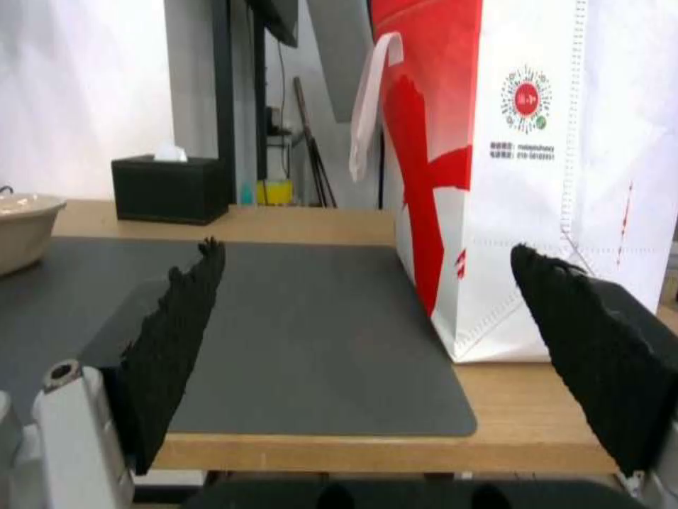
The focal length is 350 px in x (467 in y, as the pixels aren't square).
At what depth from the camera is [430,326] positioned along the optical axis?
16.49 inches

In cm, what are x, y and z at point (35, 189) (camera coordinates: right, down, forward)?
(-78.3, -12.6, 89.0)

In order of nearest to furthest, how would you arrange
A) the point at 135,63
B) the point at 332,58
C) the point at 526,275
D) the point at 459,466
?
1. the point at 526,275
2. the point at 459,466
3. the point at 135,63
4. the point at 332,58

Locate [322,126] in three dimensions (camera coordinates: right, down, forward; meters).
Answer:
(-0.140, -0.825, 2.977)

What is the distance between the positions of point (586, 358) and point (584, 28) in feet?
1.02

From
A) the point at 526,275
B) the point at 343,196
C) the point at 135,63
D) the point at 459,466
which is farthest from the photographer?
the point at 343,196

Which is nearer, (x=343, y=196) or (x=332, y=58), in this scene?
(x=332, y=58)

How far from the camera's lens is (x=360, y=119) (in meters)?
0.39

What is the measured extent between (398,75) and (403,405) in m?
0.26

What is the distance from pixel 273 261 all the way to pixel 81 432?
0.51m

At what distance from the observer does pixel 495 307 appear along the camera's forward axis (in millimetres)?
341

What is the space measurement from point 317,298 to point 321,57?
1.80 m

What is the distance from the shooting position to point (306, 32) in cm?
282.3

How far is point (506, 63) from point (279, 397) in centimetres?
30.6

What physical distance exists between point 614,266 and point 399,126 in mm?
236

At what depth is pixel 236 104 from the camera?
3.699 ft

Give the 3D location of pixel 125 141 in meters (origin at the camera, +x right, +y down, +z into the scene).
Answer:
(-0.536, -0.213, 0.865)

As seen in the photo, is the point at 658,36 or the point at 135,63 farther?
the point at 135,63

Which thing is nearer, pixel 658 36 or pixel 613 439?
pixel 613 439

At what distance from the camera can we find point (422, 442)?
0.29 m

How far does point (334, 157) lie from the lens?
9.940 ft

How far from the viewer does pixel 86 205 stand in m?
0.82

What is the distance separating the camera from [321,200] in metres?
2.96
